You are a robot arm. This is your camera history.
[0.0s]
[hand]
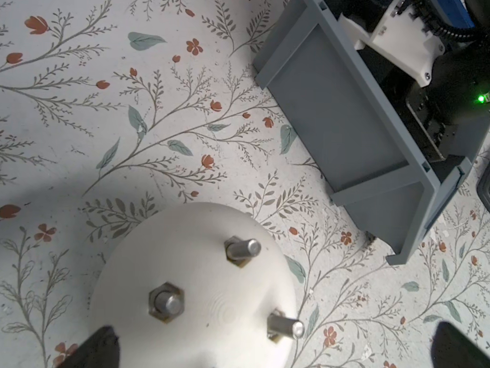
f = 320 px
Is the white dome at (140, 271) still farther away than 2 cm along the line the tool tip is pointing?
Yes.
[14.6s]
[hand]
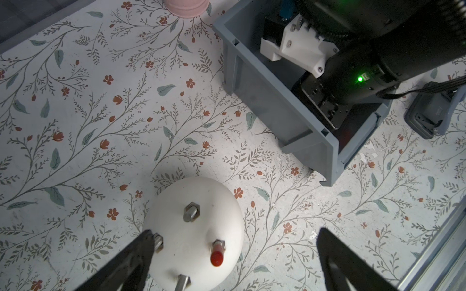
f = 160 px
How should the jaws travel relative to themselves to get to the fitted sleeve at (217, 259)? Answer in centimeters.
Left 1.3 cm; down 4.8 cm; forward 1.6 cm.
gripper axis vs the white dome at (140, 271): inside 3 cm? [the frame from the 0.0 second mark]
No.
